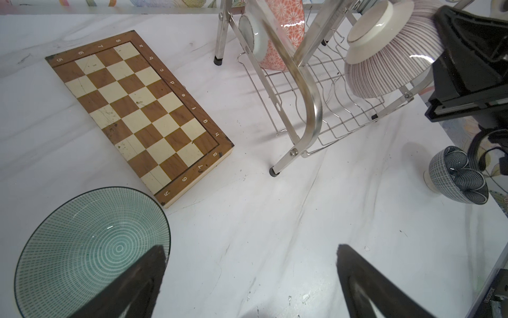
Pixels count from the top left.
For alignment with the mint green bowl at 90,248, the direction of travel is left.
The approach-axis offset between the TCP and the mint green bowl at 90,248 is 2.7 in.
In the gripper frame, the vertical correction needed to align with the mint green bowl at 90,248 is 3.2 in down.
